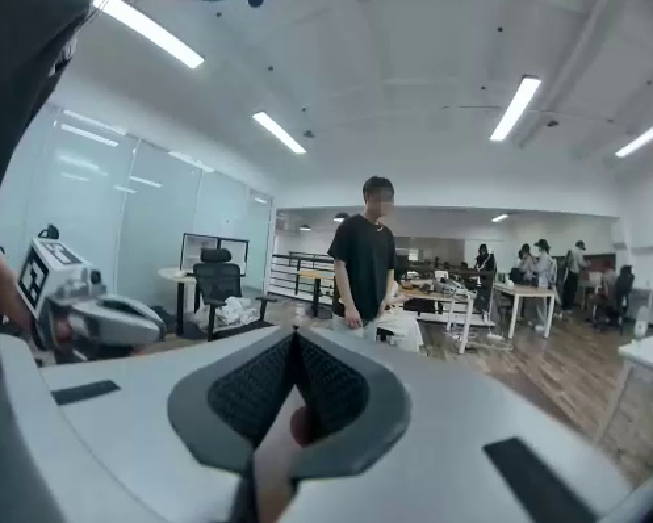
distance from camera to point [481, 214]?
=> Roughly 5.37 m from the viewpoint.
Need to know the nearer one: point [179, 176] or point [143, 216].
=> Point [143, 216] is nearer.
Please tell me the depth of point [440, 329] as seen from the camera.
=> Around 3.23 m.
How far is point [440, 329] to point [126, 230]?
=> The distance is about 4.91 m.
